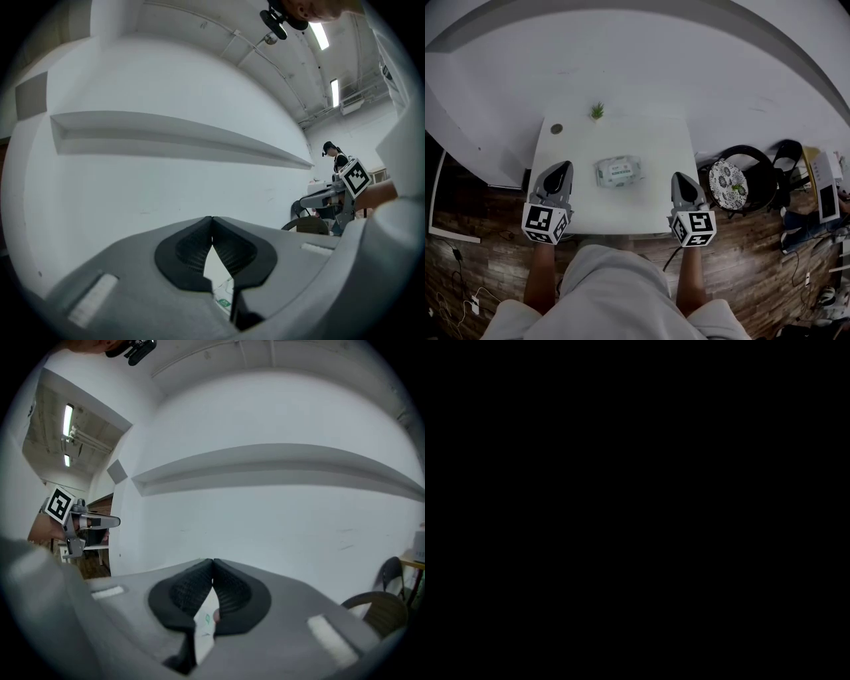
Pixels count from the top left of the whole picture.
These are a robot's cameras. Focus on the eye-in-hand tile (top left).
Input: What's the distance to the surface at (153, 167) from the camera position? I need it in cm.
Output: 49.3 cm
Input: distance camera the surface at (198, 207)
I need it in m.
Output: 0.564 m
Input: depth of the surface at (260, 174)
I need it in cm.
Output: 94.9 cm
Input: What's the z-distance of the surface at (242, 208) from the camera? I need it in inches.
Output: 28.6 in
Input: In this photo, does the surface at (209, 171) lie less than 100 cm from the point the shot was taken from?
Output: yes
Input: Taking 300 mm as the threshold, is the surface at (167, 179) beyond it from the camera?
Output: yes
